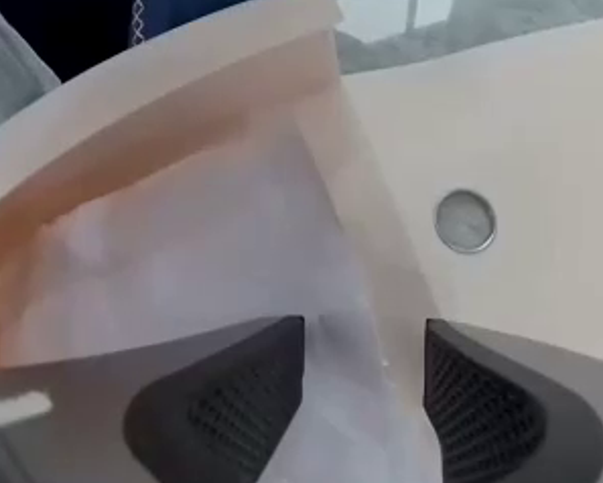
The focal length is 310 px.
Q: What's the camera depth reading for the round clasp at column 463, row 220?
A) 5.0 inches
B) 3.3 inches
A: A) 5.0 inches
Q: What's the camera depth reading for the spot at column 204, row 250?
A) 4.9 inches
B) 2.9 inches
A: A) 4.9 inches
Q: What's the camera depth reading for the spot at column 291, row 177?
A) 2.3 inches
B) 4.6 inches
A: B) 4.6 inches
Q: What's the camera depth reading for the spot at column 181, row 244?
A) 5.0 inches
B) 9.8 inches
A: A) 5.0 inches
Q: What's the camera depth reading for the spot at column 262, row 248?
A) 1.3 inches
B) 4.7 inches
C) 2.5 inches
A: B) 4.7 inches
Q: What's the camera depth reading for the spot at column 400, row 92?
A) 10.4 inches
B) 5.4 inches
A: B) 5.4 inches
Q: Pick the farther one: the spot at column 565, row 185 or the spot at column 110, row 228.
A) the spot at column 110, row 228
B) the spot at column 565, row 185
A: A) the spot at column 110, row 228
